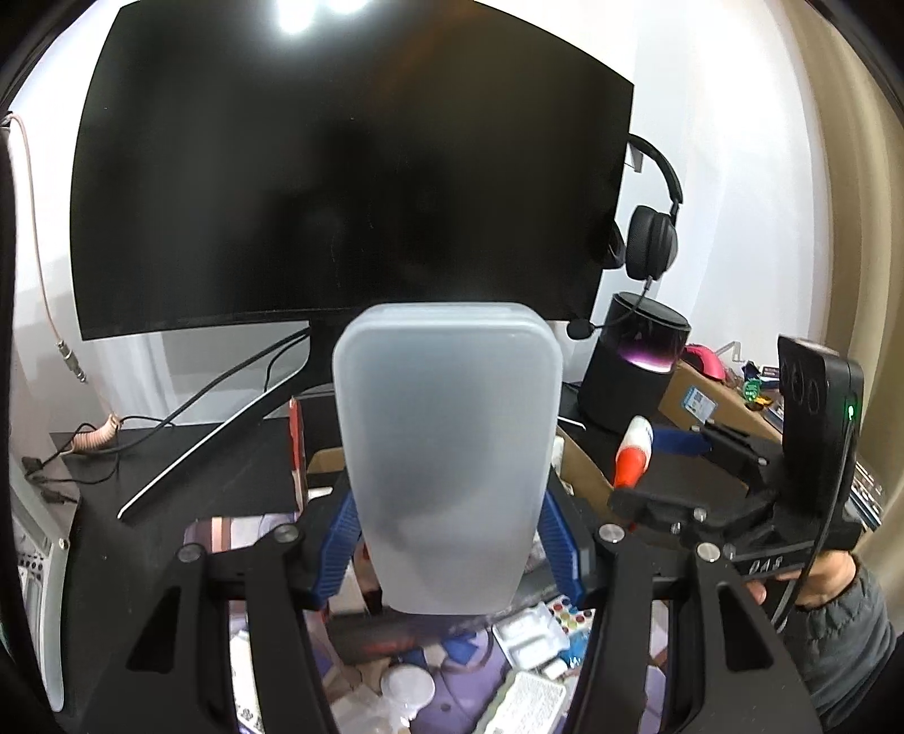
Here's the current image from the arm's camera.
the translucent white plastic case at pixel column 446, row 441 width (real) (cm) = 5.5
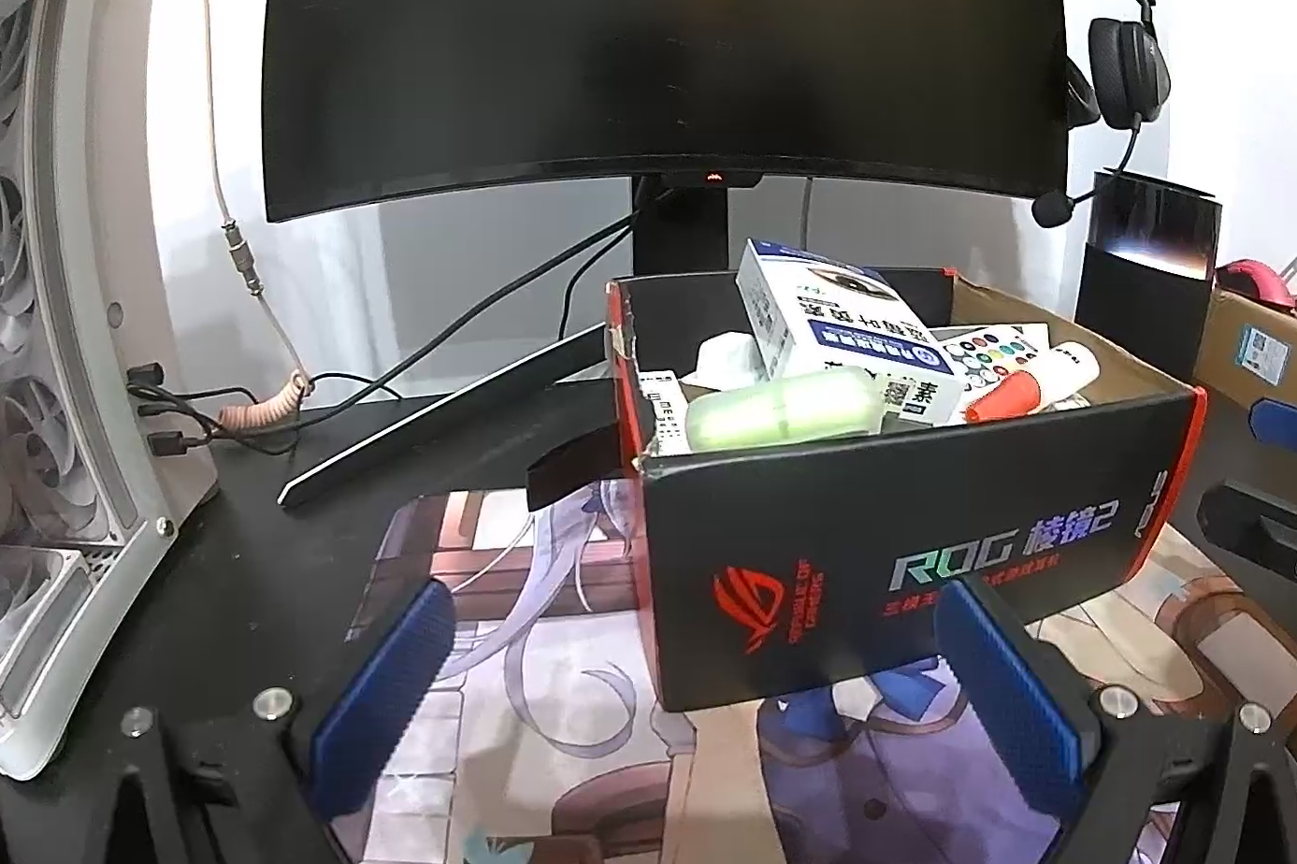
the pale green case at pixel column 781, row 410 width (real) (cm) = 1.8
